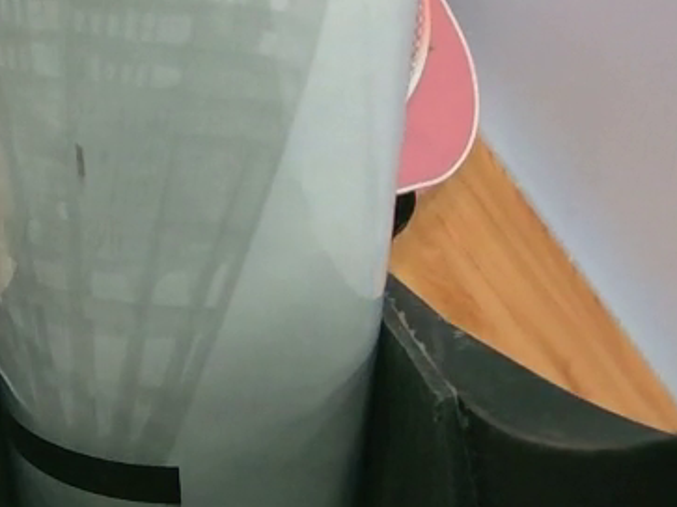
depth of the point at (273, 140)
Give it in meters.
It's 0.075 meters away.
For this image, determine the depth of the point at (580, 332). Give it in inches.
Looks like 25.4 inches.
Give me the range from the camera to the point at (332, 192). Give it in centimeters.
That's 8.2 centimeters.
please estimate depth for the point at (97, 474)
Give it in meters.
The point at (97, 474) sits about 0.092 meters away.
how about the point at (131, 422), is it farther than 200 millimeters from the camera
no
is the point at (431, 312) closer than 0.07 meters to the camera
no
